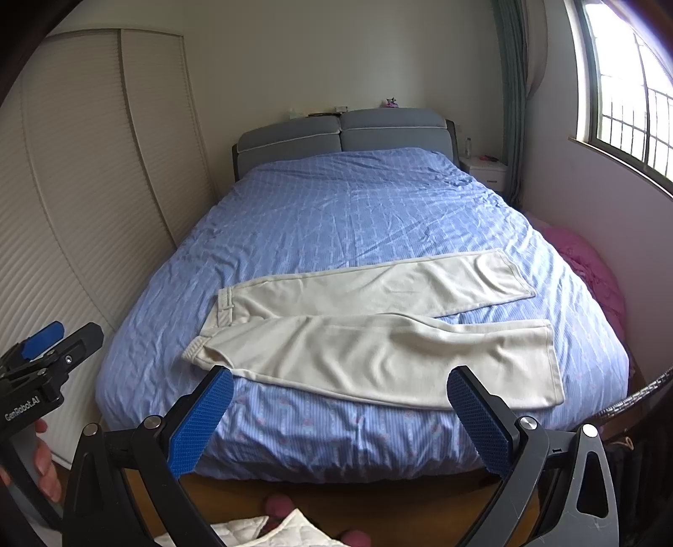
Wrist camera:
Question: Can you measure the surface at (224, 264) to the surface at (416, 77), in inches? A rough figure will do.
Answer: 85

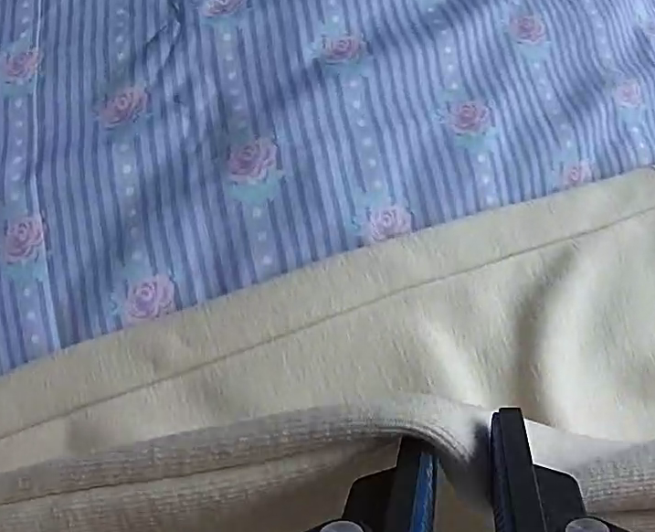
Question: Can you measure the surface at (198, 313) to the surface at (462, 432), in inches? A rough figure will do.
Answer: 5

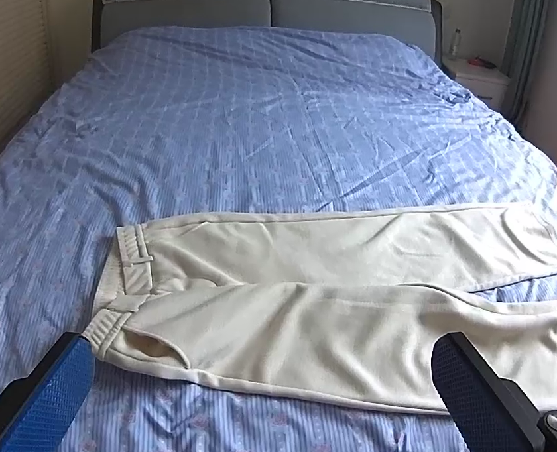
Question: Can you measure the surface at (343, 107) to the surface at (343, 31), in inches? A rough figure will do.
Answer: 34

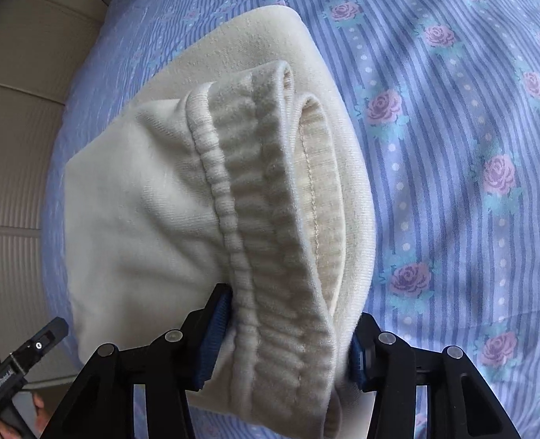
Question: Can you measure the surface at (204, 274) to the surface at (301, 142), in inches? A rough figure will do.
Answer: 3

